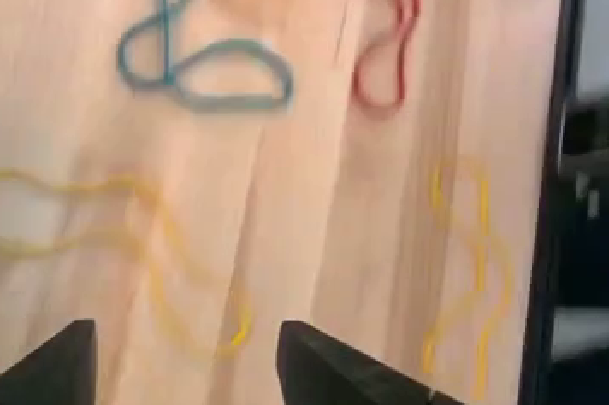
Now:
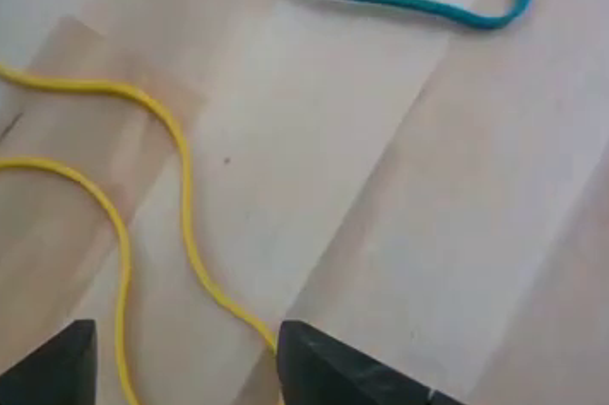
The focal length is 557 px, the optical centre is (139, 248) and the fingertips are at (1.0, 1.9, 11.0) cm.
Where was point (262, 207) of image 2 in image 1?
[206, 226]
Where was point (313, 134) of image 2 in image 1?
[218, 180]
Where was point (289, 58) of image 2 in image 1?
[197, 142]
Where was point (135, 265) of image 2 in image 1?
[156, 278]
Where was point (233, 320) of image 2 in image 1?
[209, 291]
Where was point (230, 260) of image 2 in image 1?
[198, 259]
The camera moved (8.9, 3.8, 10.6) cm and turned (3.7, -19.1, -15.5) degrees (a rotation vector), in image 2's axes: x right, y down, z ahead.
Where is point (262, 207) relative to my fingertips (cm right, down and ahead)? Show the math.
Match in image 1: (206, 226)
Lens distortion: small
Corrected for the turn = (206, 226) rotated by (-3.7, 19.1, 15.5) degrees = (407, 309)
Parallax in x = 407 − 262 = 145 px
Pixels from centre = 407 − 139 = 268 px
Depth = (focal length × move right − pixels from centre × move ahead) / parallax = (557 × 8.9 − 268 × 10.6) / 145 = (4957.3 − 2840.8) / 145 = 2116.5 / 145 = 14.6 cm
Right of the camera = (x − centre x) × depth / focal length = (262 − 139) × 14.6 / 557 = 3.2 cm
Down from the camera = (y − centre y) × depth / focal length = (207 − 248) × 14.6 / 557 = -1.1 cm
Offset = (right, down, depth) − fingertips = (3.2, -1.1, 14.6) − (1.0, 1.9, 11.0) = (2.2, -3.0, 3.6) cm
Between the fingers? no
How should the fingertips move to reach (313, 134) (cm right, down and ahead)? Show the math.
Match in image 1: (218, 180)
Lens distortion: small
Corrected for the turn = (218, 180) rotated by (-3.7, 19.1, 15.5) degrees = (435, 264)
Parallax in y = 264 − 134 = 130 px
Pixels from centre = 264 − 248 = 16 px
Depth = (focal length × move down − pixels from centre × move ahead) / parallax = (557 × 3.8 − 16 × 10.6) / 130 = (2116.6 − 169.6) / 130 = 1947 / 130 = 15.0 cm
Right of the camera = (x − centre x) × depth / focal length = (313 − 139) × 15.0 / 557 = 4.7 cm
Down from the camera = (y − centre y) × depth / focal length = (134 − 248) × 15.0 / 557 = -3.1 cm
Offset = (right, down, depth) − fingertips = (4.7, -3.1, 15.0) − (1.0, 1.9, 11.0) = (3.7, -5.0, 4.0) cm
Between the fingers? no
